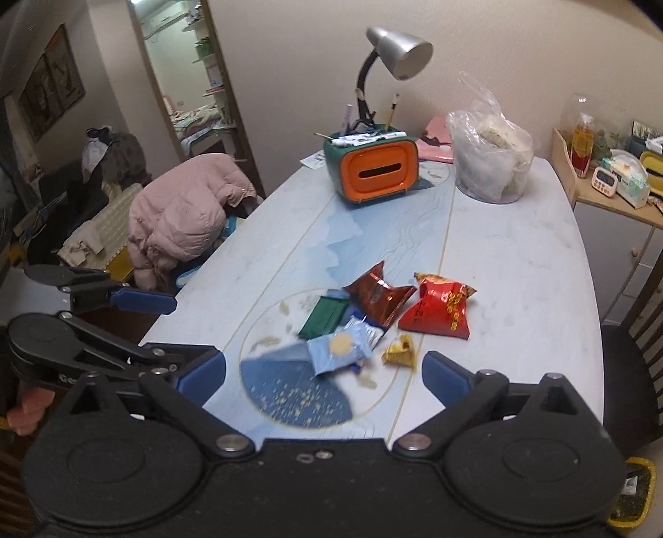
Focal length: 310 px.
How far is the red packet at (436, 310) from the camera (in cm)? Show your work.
Real span ≈ 8.4 cm
Edges: (433, 333), (442, 276)
Span in pixels = √((442 − 433)² + (333 − 276)²) = 58 px
Depth = focal length × real span / span in pixels = 310 × 8.4 / 58 = 44.9 cm
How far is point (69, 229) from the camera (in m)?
1.413
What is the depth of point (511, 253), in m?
0.516
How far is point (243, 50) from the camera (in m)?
0.973
